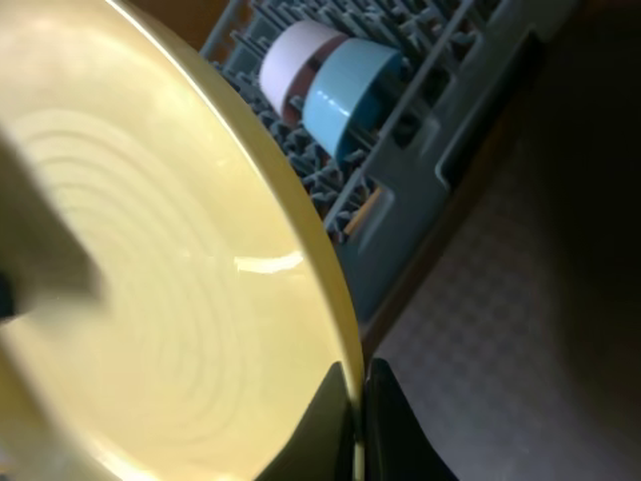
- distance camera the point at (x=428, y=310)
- Around 0.363 meters.
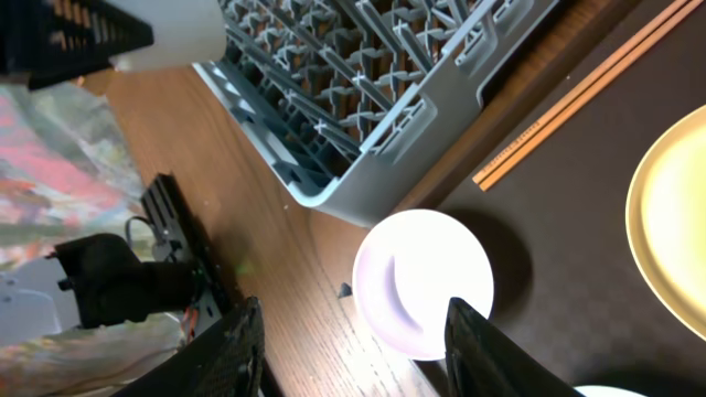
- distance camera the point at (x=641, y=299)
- Around 0.254 meters.
